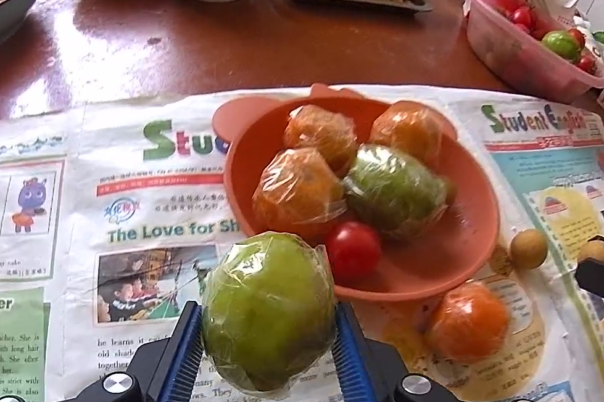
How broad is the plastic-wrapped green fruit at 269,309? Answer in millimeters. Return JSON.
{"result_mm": 39}

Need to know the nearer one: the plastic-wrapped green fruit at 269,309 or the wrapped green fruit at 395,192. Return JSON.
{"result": "plastic-wrapped green fruit"}

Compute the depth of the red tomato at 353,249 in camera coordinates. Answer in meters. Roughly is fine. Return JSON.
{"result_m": 0.17}

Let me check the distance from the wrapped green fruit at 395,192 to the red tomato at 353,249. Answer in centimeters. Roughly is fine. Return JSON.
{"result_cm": 3}

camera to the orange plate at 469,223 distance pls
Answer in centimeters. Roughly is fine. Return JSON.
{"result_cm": 20}

